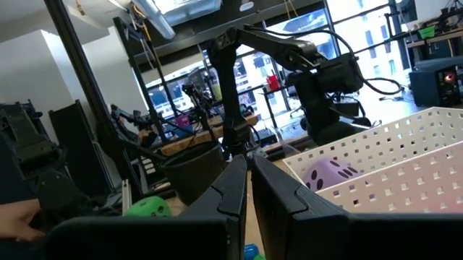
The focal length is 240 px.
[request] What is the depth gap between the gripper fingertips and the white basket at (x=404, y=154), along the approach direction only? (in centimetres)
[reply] 28.0
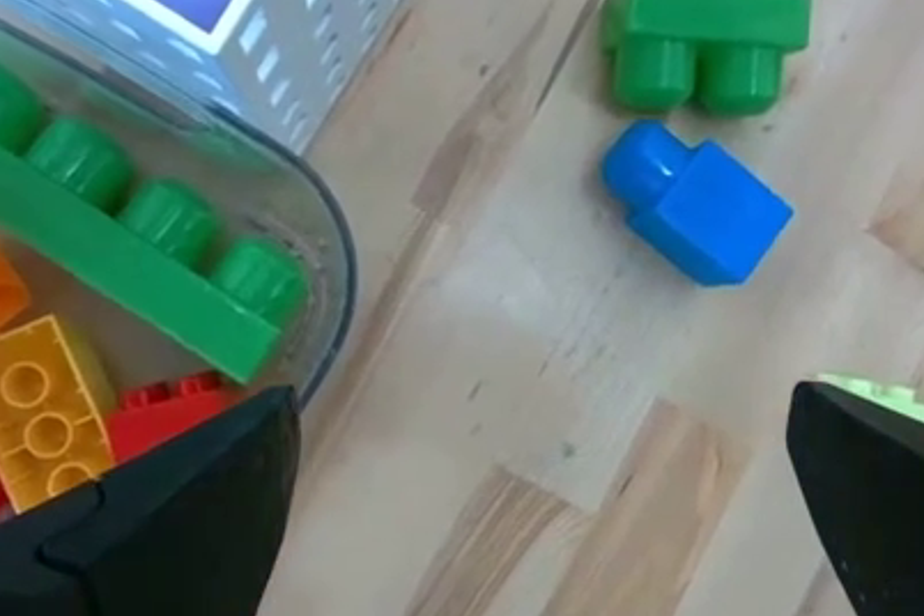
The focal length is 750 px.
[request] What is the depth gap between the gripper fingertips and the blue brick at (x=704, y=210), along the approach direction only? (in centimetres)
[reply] 13.7
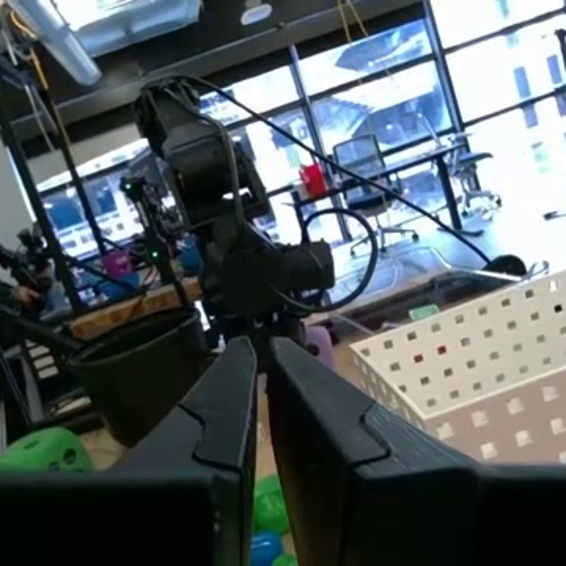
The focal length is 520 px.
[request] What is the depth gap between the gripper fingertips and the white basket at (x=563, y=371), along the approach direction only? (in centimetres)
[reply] 14.3
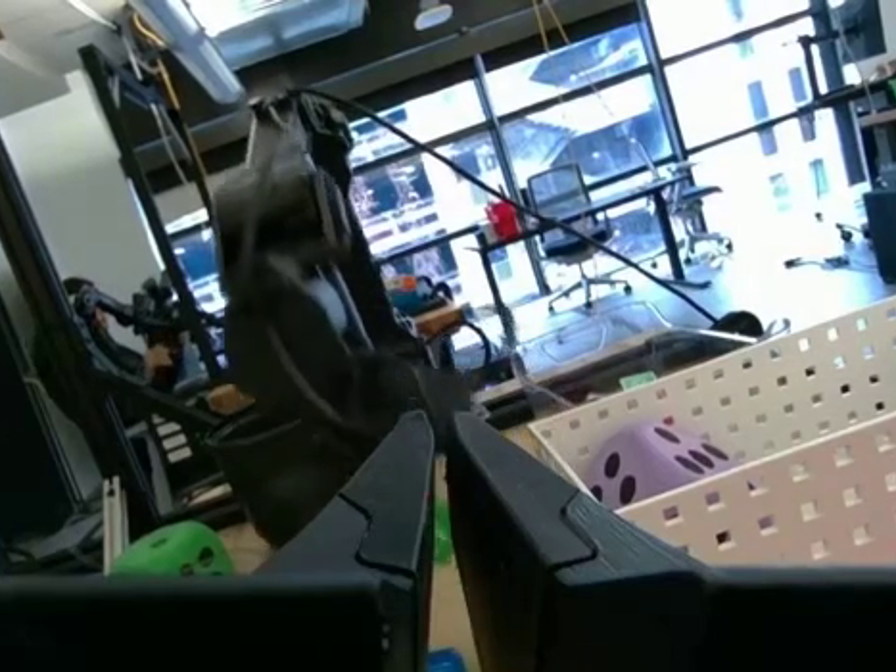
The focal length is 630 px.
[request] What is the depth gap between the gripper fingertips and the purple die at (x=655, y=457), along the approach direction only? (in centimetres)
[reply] 20.7
